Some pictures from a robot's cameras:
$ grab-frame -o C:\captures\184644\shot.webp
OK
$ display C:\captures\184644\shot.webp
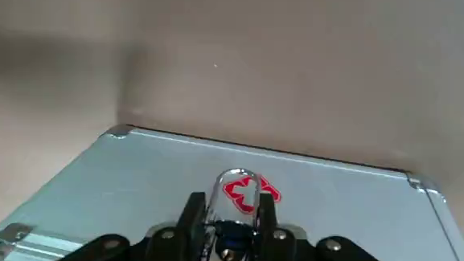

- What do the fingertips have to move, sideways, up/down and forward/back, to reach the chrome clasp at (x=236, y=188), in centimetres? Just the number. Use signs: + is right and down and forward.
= [0.0, -0.2, 2.3]
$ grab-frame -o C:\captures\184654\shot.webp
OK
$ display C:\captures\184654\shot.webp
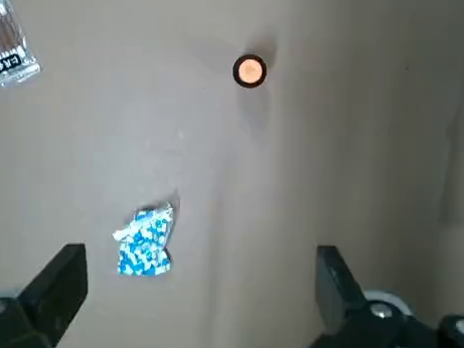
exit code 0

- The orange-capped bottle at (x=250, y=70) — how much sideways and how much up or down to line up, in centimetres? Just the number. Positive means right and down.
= [3.5, -7.6]
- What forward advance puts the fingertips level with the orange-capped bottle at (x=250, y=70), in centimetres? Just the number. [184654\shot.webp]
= 34.9
